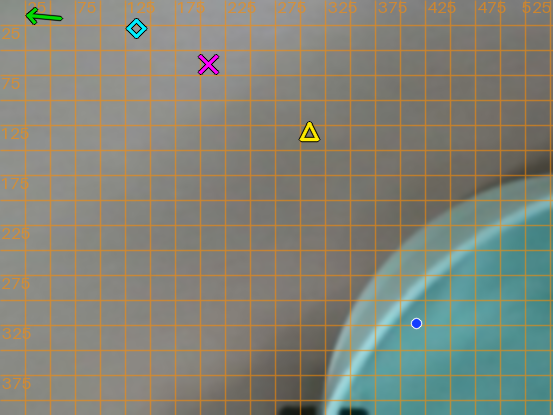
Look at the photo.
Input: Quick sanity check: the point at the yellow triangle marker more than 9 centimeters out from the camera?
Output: Yes.
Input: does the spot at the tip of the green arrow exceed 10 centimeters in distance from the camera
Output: Yes.
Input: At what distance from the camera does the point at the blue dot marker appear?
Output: The depth is 19.5 centimeters.
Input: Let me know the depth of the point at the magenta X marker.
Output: 18.7 centimeters or so.
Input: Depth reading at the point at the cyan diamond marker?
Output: Around 18.7 centimeters.
